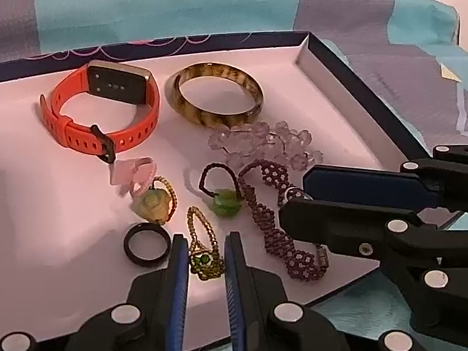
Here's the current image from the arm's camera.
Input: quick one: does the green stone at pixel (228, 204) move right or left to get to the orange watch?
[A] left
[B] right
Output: A
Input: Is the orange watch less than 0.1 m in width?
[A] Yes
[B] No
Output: A
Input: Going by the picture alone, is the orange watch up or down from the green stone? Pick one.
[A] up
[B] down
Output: A
